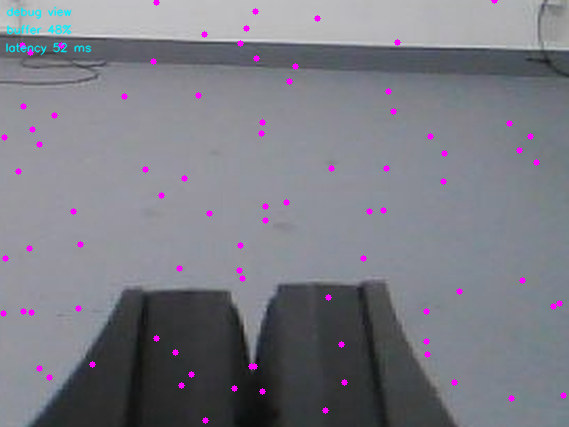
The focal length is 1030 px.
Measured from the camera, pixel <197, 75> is 3.63 m away.
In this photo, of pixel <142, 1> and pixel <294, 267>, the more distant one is pixel <142, 1>.
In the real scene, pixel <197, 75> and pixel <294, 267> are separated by 1.58 m, point to point.
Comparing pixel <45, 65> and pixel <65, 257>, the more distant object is pixel <45, 65>.
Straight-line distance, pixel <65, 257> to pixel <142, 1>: 1.64 m.
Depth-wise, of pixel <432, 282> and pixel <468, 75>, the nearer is pixel <432, 282>.
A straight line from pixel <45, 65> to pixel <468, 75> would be 1.57 m long.
